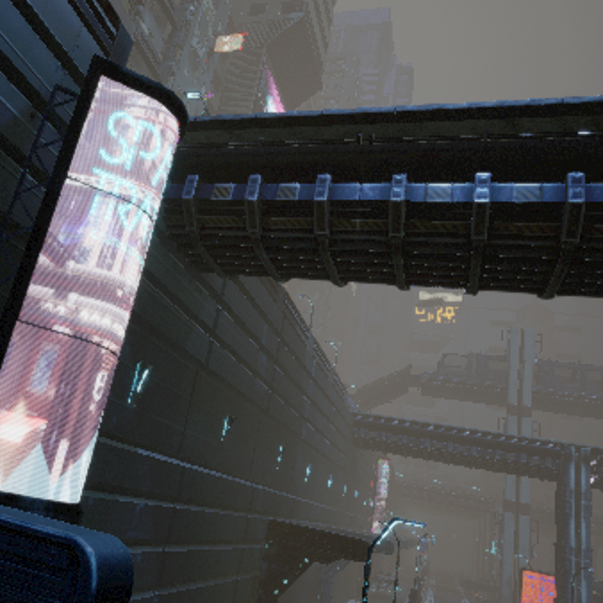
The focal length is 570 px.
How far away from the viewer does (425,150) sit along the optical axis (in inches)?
401

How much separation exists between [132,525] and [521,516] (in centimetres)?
5266

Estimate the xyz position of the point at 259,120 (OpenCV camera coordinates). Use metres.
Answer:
(-0.83, -3.45, 10.75)

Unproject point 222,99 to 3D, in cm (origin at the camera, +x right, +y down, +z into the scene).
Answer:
(-696, -1747, 4814)

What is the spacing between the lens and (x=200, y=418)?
48.6ft

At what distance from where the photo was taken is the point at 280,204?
35.7ft

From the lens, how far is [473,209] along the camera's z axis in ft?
32.3

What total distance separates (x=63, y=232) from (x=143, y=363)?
13.0 feet

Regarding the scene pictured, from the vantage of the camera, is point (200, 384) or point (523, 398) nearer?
point (200, 384)

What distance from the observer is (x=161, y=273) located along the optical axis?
38.4ft

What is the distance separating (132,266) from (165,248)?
1.99 metres

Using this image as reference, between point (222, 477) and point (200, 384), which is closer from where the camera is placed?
point (200, 384)

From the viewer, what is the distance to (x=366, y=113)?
10.2m

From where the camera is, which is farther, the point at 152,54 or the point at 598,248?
the point at 152,54

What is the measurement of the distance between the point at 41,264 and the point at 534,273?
8476mm

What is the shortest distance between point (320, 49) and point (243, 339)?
4724cm

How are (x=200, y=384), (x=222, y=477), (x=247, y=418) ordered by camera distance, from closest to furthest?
(x=200, y=384)
(x=222, y=477)
(x=247, y=418)

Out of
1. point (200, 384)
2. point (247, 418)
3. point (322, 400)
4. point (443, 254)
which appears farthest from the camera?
point (322, 400)

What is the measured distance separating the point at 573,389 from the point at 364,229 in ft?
186

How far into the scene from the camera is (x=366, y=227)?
10508 millimetres

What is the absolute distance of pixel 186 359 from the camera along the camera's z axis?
13704 millimetres

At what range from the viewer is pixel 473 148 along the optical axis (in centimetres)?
1000

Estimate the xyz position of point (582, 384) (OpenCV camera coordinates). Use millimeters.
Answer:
(26926, 7984, 60499)
